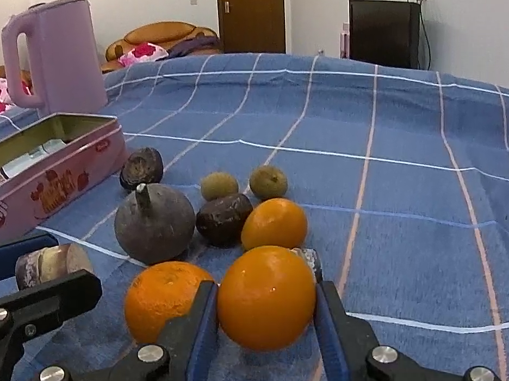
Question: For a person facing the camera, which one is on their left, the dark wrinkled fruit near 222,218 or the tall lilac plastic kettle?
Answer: The dark wrinkled fruit.

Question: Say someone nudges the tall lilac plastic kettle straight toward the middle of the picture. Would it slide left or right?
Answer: Right.

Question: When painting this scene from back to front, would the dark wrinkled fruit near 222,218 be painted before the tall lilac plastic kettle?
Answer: No.

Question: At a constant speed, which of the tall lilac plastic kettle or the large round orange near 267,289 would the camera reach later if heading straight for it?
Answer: The tall lilac plastic kettle.

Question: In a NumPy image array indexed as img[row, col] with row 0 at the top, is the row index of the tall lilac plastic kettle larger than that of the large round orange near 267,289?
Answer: No.

